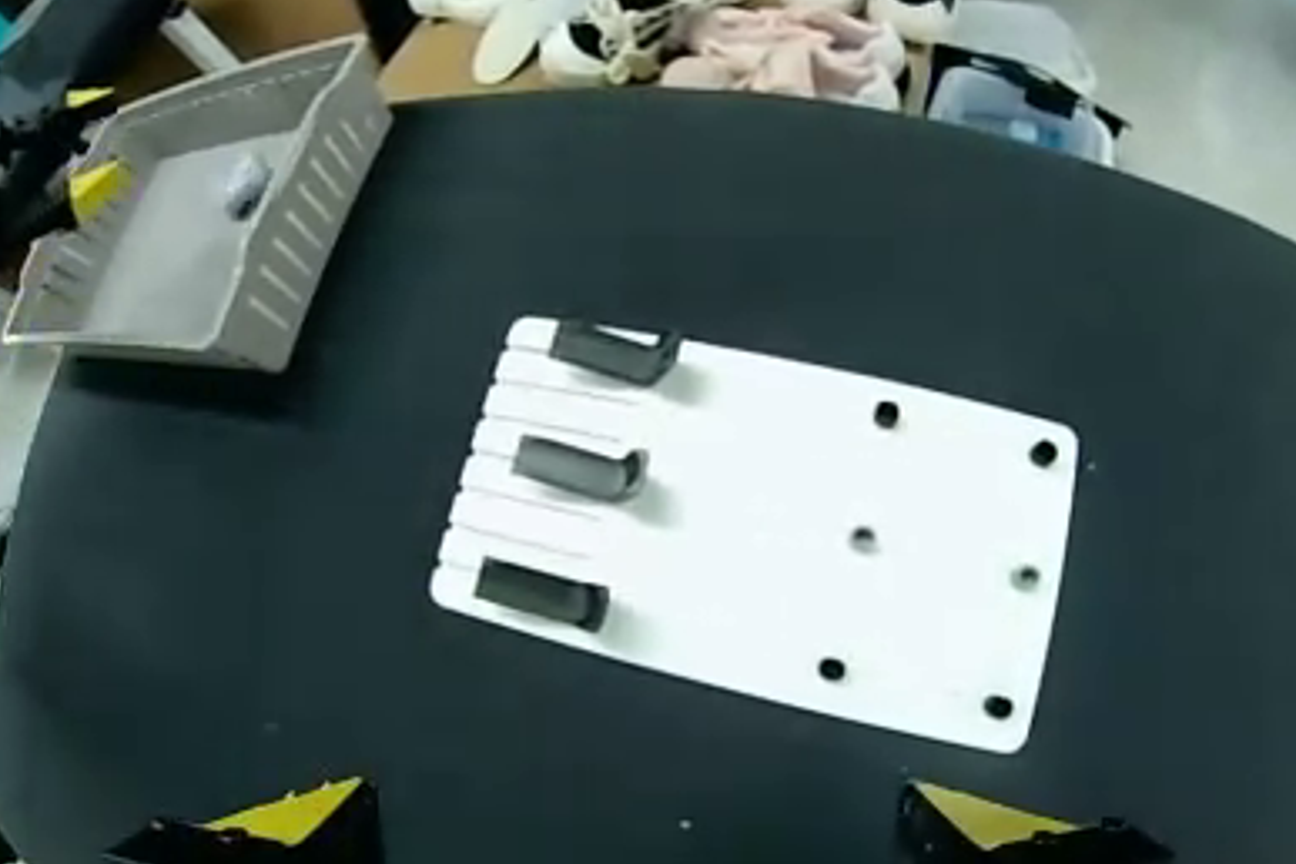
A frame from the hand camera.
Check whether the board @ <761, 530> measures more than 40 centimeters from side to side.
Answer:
No.
